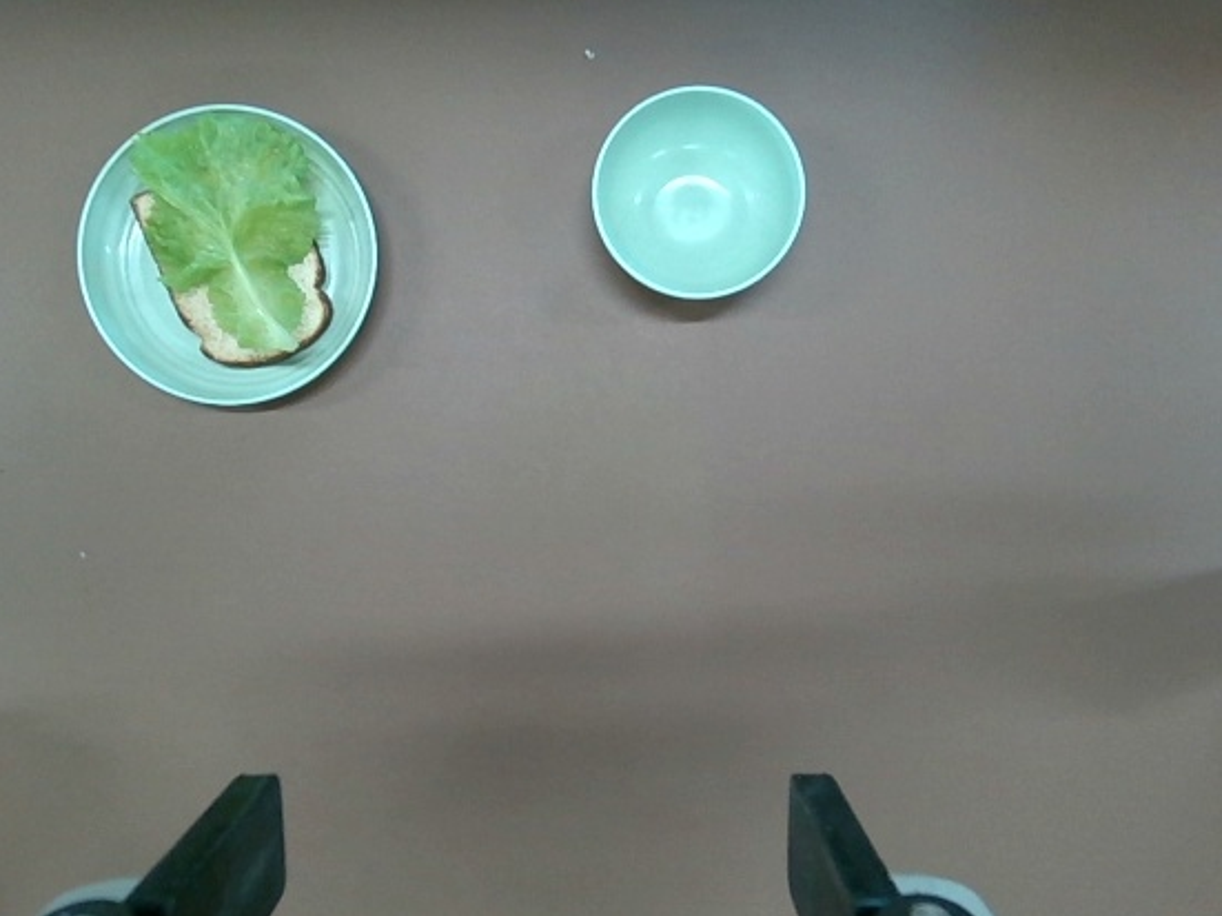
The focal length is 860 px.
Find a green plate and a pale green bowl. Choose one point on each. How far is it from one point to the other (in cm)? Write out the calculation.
Green plate: pixel (138, 324), depth ≈ 58.0 cm
Pale green bowl: pixel (697, 187), depth ≈ 58.4 cm
Gap across the image ≈ 39.1 cm
Depth gap = 58.4 - 58.0 = 0.4 cm
Total distance = sqrt(gap across the image^2 + depth gap^2) = sqrt(39.1^2 + 0.4^2) = 39.1 cm
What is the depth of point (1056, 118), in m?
0.599
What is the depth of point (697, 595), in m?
0.606
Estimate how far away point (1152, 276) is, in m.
0.603
